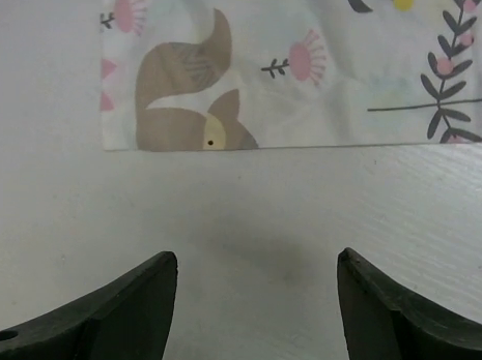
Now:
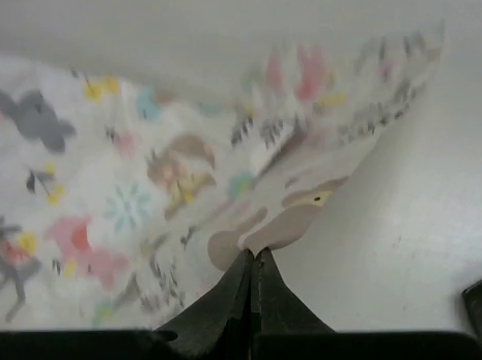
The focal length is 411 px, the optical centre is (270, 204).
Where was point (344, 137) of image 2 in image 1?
out of view
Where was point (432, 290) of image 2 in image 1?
out of view
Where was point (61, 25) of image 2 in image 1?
out of view
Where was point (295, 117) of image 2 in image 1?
out of view
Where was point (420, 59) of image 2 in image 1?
out of view
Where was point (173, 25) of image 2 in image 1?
out of view
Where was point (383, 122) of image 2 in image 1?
out of view
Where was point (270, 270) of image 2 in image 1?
on the gripper
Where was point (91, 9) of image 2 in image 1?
out of view
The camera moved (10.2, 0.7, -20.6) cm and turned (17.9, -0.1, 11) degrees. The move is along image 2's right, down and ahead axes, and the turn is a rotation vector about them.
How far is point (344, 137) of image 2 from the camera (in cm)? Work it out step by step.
Same point in image 1: out of view, so can't triangulate
Estimated depth ≈ 36.0 cm
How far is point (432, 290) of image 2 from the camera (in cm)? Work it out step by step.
Same point in image 1: out of view, so can't triangulate
Estimated depth ≈ 33.4 cm
